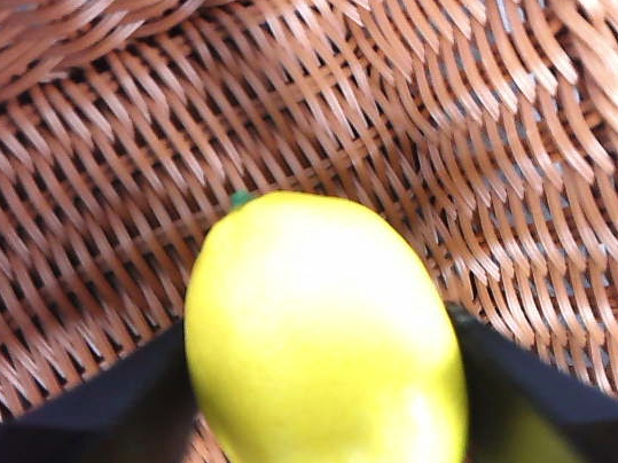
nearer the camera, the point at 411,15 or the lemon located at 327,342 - The lemon located at 327,342
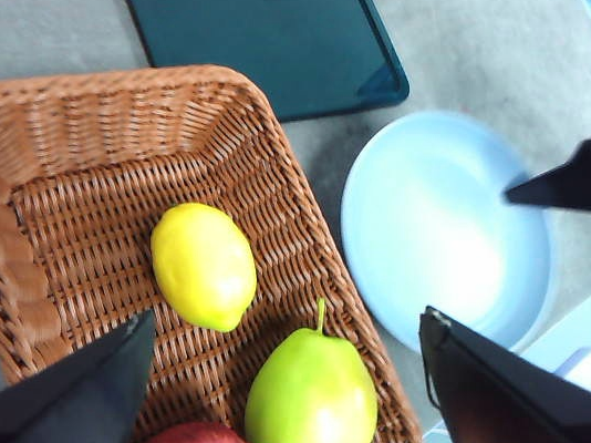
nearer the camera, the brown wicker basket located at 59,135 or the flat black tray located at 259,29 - The brown wicker basket
